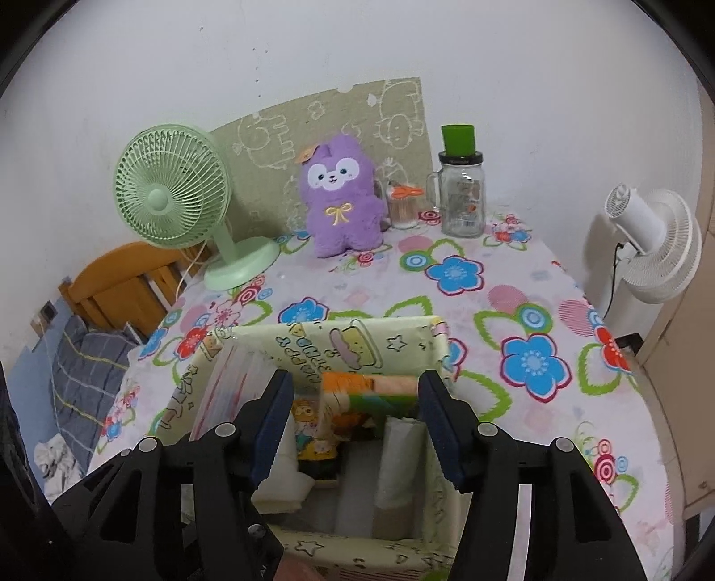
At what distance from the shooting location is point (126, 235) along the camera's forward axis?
0.594 metres

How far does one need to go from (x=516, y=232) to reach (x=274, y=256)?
46.5 cm

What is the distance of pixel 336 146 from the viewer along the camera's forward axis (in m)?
0.452

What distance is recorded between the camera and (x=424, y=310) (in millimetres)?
331

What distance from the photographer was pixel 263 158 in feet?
1.635

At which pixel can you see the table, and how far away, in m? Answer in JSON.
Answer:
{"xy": [514, 286], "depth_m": 0.325}

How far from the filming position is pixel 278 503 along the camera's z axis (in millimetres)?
143

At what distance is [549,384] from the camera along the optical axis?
214mm

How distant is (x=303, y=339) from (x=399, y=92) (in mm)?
485

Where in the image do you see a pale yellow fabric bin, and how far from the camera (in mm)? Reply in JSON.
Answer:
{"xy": [402, 331], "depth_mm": 190}

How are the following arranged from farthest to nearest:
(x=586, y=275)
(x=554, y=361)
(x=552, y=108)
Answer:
1. (x=586, y=275)
2. (x=552, y=108)
3. (x=554, y=361)

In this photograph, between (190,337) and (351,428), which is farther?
(190,337)

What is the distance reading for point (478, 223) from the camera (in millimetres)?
412

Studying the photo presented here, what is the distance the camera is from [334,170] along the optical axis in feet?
1.428

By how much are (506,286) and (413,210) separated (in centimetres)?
23.7

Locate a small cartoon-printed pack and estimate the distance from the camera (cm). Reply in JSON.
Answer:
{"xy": [313, 429], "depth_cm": 20.5}

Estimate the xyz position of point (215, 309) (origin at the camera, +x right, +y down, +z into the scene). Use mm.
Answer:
(-244, 6, 438)

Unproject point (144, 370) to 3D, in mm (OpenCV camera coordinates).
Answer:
(-357, 109, 356)

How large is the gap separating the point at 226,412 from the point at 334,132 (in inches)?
20.44

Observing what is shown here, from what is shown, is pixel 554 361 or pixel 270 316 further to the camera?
pixel 270 316

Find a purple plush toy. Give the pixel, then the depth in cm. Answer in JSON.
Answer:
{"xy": [344, 201], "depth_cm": 43.4}

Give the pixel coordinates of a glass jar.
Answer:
[462, 197]

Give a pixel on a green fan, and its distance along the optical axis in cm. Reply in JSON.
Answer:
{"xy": [174, 197], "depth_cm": 32.1}
